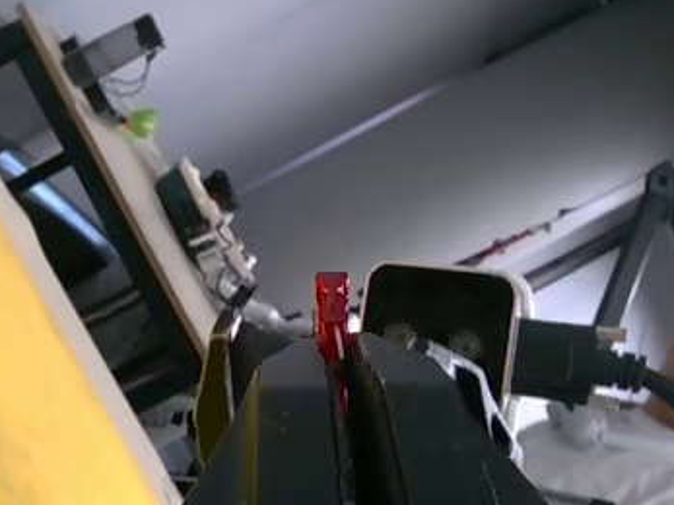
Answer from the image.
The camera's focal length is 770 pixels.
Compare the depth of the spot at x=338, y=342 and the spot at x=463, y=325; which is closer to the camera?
The spot at x=338, y=342
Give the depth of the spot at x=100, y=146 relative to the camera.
51.0 inches
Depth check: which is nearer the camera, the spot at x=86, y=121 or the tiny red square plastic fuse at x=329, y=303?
The tiny red square plastic fuse at x=329, y=303
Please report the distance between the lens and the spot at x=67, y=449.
18.3 inches
